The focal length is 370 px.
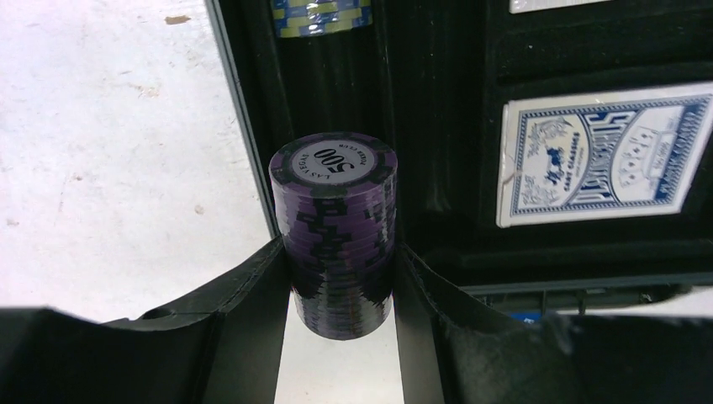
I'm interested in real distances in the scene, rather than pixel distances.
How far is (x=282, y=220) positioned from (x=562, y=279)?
0.476 ft

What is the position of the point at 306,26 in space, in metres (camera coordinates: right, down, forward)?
(-0.018, -0.066, 0.132)

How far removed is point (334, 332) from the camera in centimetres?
13.4

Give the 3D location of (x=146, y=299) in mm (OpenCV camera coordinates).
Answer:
(-160, 71, 277)

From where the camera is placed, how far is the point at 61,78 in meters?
0.19

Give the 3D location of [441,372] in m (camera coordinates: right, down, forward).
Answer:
(0.015, 0.028, 0.062)

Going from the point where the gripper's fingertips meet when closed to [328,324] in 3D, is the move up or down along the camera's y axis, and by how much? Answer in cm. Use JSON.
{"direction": "down", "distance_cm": 2.6}

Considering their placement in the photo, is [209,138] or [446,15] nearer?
[446,15]

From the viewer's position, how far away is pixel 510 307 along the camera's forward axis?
0.754 feet

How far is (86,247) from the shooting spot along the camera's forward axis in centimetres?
25.5

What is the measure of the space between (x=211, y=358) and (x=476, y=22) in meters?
0.15

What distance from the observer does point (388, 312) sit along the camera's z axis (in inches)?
5.56

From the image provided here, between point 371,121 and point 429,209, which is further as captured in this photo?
point 429,209

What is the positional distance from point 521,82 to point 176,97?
174 millimetres

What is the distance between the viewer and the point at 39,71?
19.3cm

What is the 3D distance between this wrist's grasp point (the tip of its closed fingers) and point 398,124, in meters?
0.07

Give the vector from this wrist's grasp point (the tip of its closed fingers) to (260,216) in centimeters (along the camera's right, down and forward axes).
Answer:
(-5.5, -1.1, 8.2)

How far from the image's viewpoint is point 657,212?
0.600 feet

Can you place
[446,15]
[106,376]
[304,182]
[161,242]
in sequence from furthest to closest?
[161,242] > [446,15] > [304,182] > [106,376]

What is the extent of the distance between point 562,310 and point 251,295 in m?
0.21

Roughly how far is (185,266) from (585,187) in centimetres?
25.3

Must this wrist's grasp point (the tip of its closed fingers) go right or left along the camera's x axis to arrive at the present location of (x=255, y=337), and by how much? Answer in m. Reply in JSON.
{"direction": "left", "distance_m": 0.020}

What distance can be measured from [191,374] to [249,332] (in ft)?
0.10

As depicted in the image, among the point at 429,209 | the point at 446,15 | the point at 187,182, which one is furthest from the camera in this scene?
the point at 187,182

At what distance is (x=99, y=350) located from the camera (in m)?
0.04

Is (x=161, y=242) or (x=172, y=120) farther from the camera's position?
(x=161, y=242)

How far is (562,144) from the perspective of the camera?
0.552 ft
